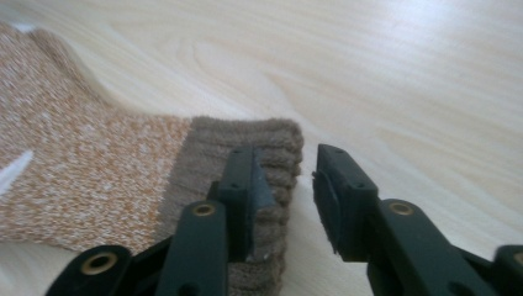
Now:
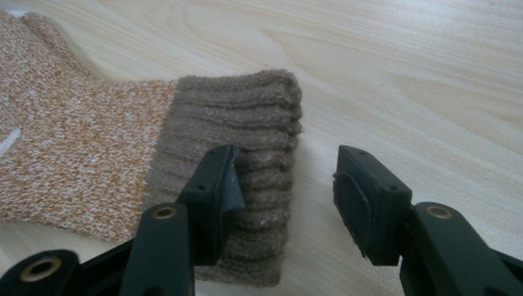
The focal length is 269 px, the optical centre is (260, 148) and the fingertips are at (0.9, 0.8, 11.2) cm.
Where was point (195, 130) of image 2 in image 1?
[206, 166]
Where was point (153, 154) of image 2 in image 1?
[166, 186]
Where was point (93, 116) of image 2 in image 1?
[107, 144]
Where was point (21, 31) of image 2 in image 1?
[30, 49]
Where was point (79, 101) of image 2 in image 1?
[94, 129]
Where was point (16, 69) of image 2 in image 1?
[29, 90]
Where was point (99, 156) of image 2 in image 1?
[112, 183]
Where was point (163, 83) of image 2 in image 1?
[177, 120]
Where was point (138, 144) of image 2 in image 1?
[152, 175]
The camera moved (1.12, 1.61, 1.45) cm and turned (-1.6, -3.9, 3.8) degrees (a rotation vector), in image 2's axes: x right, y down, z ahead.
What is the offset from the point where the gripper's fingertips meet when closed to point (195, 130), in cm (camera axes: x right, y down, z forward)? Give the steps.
Same point in image 1: (206, 166)
Lens distortion: small
Without the rotation = (206, 166) rotated by (1.6, 3.9, -3.8) degrees = (226, 161)
Shift in x = 226 - 195 = 31 px
Pixels from centre = 226 - 260 = -34 px
Depth = (focal length · move right - pixels from centre · move ahead) / shift = (269 · 1.12 - (-34) · 1.45) / 31 = (301.28 - (-49.3)) / 31 = 350.58 / 31 = 11.3 cm
Right of the camera = (x - centre x) · depth / focal length = (195 - 260) · 11.3 / 269 = -2.7 cm
Down from the camera = (y - centre y) · depth / focal length = (130 - 148) · 11.3 / 269 = -0.8 cm
From the fingertips = (right, down, depth) - fingertips = (-2.7, -0.8, 11.3) - (0.9, 0.8, 11.2) = (-3.6, -1.6, 0.1) cm
Would the fingertips close on that exact spot? maybe
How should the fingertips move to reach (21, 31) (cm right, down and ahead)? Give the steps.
Same point in image 1: (30, 49)
Lens distortion: small
Without the rotation = (30, 49) rotated by (1.6, 3.9, -3.8) degrees = (52, 60)
Shift in x = 52 - 21 = 31 px
Pixels from centre = 52 - 260 = -208 px
Depth = (focal length · move right - pixels from centre · move ahead) / shift = (269 · 1.12 - (-208) · 1.45) / 31 = (301.28 - (-301.6)) / 31 = 602.88 / 31 = 19.4 cm
Right of the camera ≈ -17.4 cm
Down from the camera ≈ -8.6 cm
From the fingertips = (right, down, depth) - fingertips = (-17.4, -8.6, 19.4) - (0.9, 0.8, 11.2) = (-18.3, -9.4, 8.2) cm
Would the fingertips close on that exact spot? no
